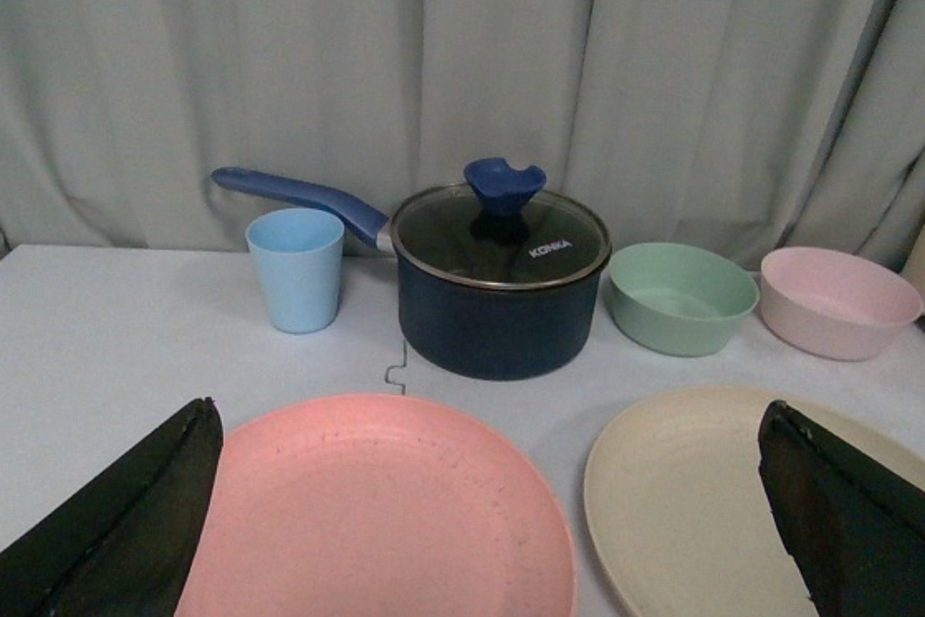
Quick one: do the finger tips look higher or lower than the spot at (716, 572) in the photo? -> In the photo, the finger tips appear higher than the spot at (716, 572).
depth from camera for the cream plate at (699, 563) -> The depth is 14.2 inches.
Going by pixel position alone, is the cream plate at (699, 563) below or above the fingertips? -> The cream plate at (699, 563) appears below the fingertips in the picture.
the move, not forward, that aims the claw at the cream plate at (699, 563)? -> Shift it 5.8 inches to the right and 9.9 inches down.
